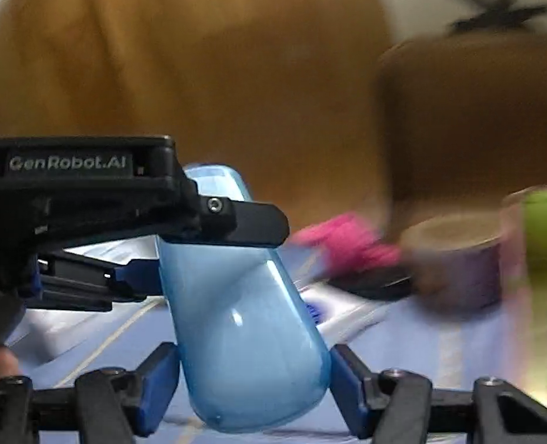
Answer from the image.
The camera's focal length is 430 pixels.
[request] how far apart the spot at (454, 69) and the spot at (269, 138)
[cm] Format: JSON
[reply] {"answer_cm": 27.4}
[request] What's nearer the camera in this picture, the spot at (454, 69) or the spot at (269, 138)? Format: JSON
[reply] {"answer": "spot at (454, 69)"}
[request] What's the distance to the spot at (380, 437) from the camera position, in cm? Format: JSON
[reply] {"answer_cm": 6.9}
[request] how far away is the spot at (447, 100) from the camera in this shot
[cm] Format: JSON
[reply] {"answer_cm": 50.1}
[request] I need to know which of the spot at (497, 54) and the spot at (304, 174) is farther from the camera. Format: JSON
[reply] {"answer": "spot at (304, 174)"}
